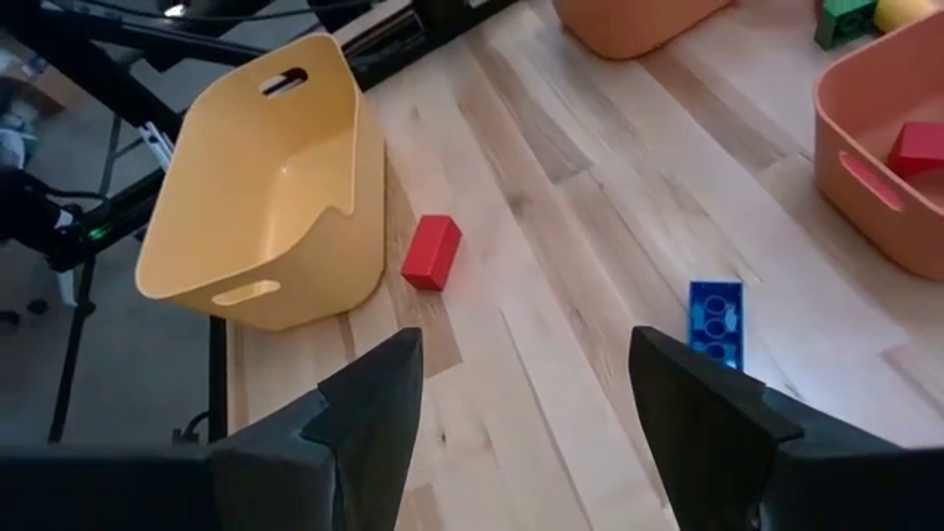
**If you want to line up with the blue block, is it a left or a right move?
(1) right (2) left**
(1)

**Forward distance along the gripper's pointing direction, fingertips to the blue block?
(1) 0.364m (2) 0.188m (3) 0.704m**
(2)

